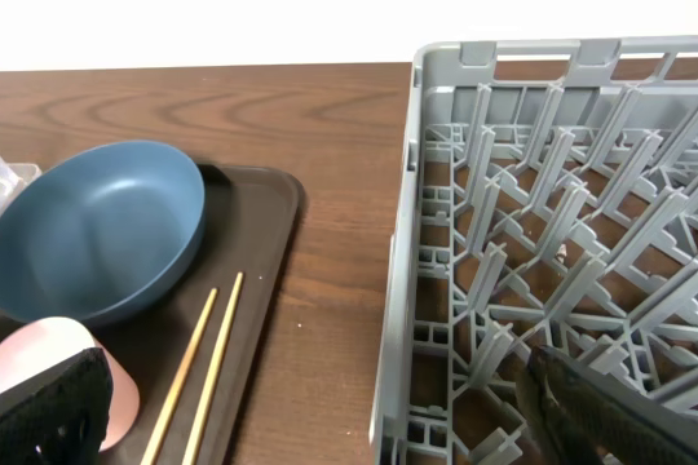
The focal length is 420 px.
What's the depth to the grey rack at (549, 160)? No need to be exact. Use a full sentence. The camera depth at the grey rack at (549, 160) is 32 centimeters.
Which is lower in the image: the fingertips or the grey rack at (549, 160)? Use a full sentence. The fingertips are lower in the image.
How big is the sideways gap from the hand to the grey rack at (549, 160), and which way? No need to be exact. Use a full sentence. Compared with the fingertips, the grey rack at (549, 160) sits off to the side by 18 centimeters right.
